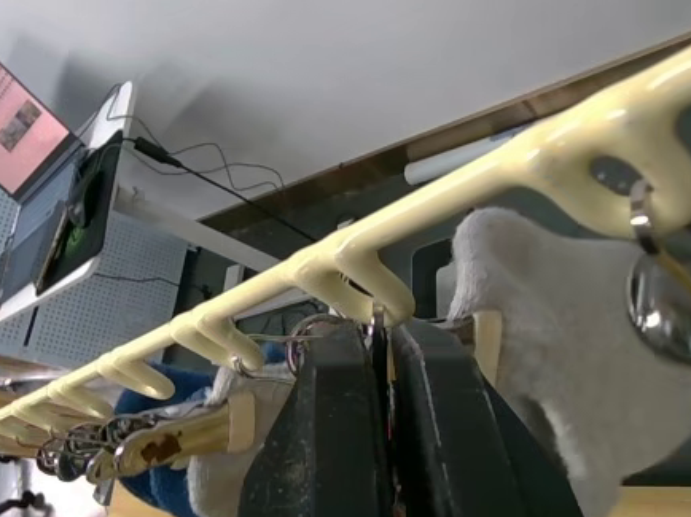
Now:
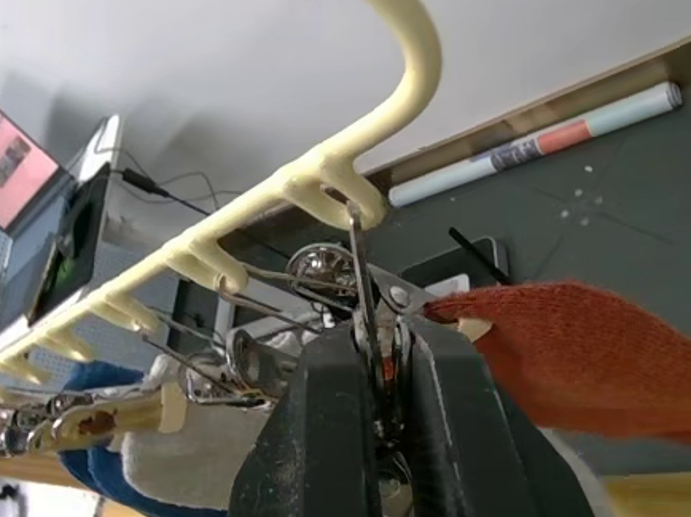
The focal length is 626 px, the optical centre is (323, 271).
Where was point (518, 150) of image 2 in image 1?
hidden
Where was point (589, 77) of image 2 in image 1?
[618, 57]
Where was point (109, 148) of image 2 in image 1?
[121, 116]
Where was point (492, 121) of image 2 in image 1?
[512, 101]
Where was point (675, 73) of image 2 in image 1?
out of view
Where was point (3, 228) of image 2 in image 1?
[11, 193]
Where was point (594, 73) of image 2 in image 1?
[624, 54]
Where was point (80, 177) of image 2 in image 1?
[91, 144]
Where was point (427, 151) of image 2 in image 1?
[445, 129]
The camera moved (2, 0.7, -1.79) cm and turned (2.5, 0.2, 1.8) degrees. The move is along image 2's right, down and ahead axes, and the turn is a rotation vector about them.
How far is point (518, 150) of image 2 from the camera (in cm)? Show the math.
Match in image 1: hidden, so can't triangulate
Depth by eye ≈ 120.2 cm
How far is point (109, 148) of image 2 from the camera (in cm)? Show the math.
Match in image 1: (121, 116)
Lens distortion: small
With the camera's turn undone = (121, 116) rotated by (-2.5, -0.2, -1.8) degrees = (116, 151)
Parallax in x = 116 − 109 = 7 px, too small to triangulate
Depth by eye ≈ 112.6 cm
